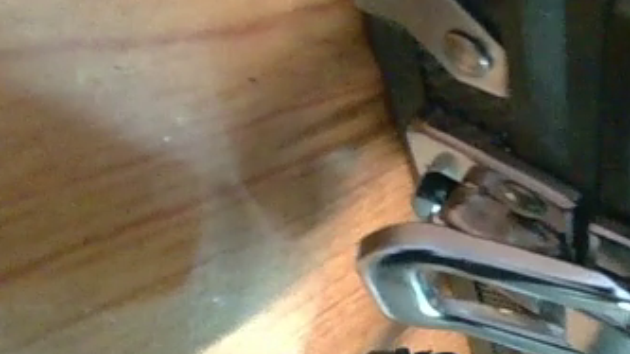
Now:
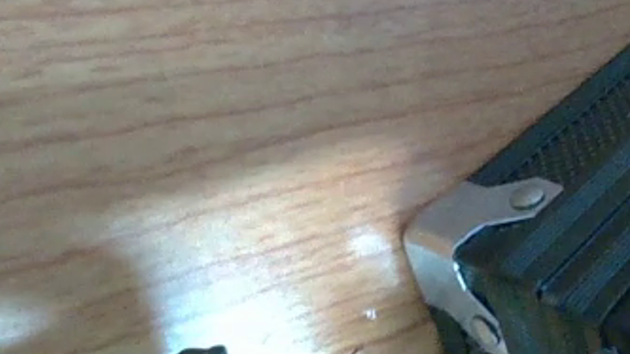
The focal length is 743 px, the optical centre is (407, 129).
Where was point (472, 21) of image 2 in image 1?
out of view
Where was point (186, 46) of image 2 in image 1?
out of view
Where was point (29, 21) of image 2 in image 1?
out of view
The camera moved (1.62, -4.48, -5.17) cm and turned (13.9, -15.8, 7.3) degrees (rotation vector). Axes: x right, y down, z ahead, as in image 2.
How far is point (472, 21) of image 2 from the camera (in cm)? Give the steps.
Same point in image 1: out of view, so can't triangulate
Estimated depth ≈ 13.0 cm
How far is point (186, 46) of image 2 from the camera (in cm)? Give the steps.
Same point in image 1: out of view, so can't triangulate
Estimated depth ≈ 9.6 cm
